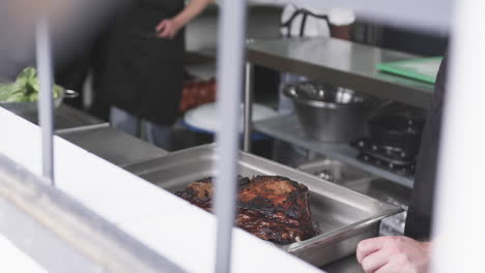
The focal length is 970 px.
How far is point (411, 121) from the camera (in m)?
2.953
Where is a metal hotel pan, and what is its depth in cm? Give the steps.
Position in the image: (324, 201)
Edges: (125, 168), (378, 230)
Size in the image = sqrt((378 - 125)^2 + (230 - 168)^2) = 260 px
True size ≈ 50.3 cm
Distance from the camera = focal length * true size / size in the image = 970 * 50.3 / 260 = 187.7 cm
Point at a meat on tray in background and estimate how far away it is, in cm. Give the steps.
Position in the image: (263, 207)
Edges: (178, 191), (312, 220)
Size in the image = sqrt((312 - 178)^2 + (220 - 191)^2) = 137 px
True size ≈ 25.4 cm
Distance from the camera = focal length * true size / size in the image = 970 * 25.4 / 137 = 179.8 cm
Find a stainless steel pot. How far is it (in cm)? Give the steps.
Position in the image: (330, 111)
Edges: (283, 91), (365, 123)
Size in the image = sqrt((365 - 283)^2 + (123 - 91)^2) = 88 px
True size ≈ 28.2 cm
Distance from the camera = focal length * true size / size in the image = 970 * 28.2 / 88 = 310.8 cm
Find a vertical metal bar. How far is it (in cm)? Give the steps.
Position in the image: (46, 94)
Edges: (44, 18), (52, 183)
Size in the image = sqrt((52 - 44)^2 + (183 - 18)^2) = 165 px
True size ≈ 26.9 cm
Distance from the camera = focal length * true size / size in the image = 970 * 26.9 / 165 = 158.1 cm
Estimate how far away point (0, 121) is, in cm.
179.2
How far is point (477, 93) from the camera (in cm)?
109.4
